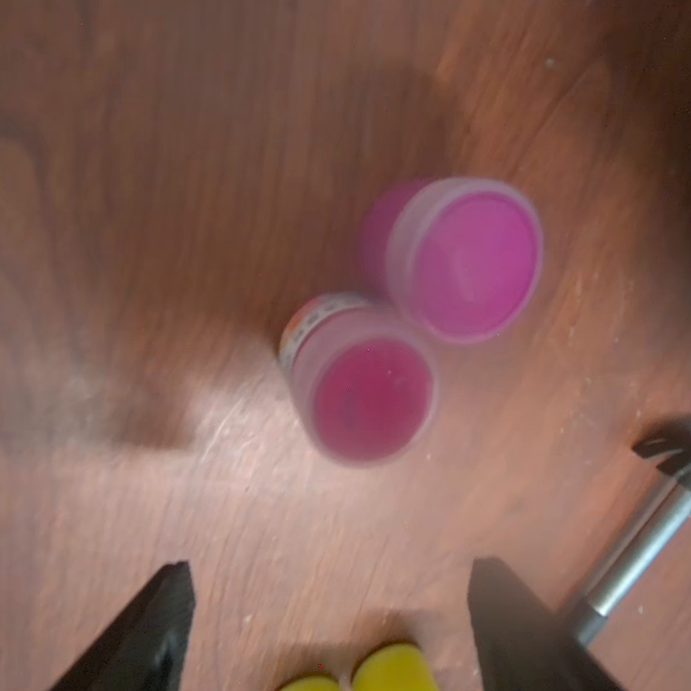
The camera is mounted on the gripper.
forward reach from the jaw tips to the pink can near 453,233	24 millimeters
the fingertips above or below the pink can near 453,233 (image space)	below
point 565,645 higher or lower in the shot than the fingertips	lower
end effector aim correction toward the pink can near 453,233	25 millimeters right and 66 millimeters up
